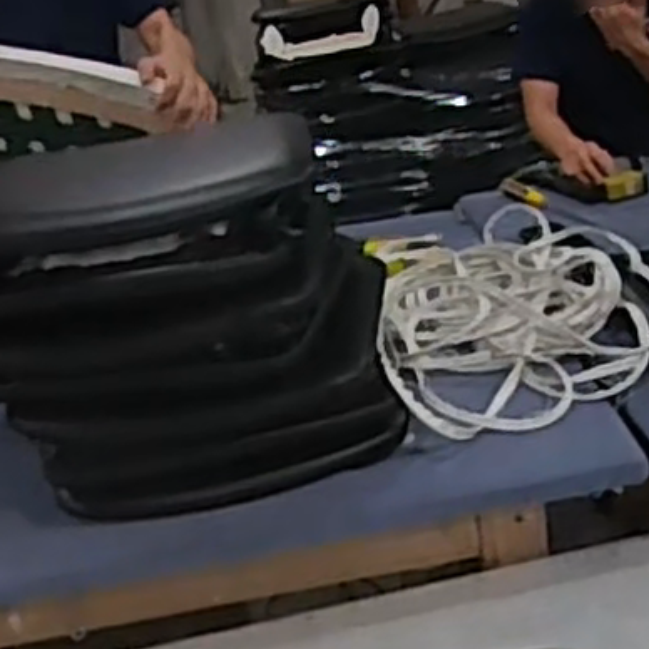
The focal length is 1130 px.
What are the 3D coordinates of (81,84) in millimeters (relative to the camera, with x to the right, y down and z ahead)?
(-366, -363, 1721)

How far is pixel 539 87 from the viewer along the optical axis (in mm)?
2351

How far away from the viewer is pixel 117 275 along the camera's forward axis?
4.264ft

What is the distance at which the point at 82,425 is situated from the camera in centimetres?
139.0

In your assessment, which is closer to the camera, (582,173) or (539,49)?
(582,173)

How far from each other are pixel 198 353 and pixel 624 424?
1.784 feet

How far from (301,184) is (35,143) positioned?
76.6cm

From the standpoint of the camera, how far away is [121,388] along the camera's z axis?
136.6 cm

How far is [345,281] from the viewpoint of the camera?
1469 mm

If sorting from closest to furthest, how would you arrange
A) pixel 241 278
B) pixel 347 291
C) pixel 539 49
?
pixel 241 278, pixel 347 291, pixel 539 49

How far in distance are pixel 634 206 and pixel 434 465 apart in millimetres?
904

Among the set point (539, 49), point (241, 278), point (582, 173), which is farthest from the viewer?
point (539, 49)

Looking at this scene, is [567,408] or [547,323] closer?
[567,408]

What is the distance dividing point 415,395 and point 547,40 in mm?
1509

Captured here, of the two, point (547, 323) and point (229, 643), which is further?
point (547, 323)

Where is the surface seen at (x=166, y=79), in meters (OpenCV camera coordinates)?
(-0.237, -0.368, 1.701)

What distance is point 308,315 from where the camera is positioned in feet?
4.44

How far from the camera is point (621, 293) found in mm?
1576

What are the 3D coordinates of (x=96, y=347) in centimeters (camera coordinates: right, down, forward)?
(-26.3, 2.5, 134.3)

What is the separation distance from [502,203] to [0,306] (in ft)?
3.45

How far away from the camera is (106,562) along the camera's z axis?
139.0 cm

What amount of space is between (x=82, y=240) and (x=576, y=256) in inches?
31.49

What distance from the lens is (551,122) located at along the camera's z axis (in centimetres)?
227.6
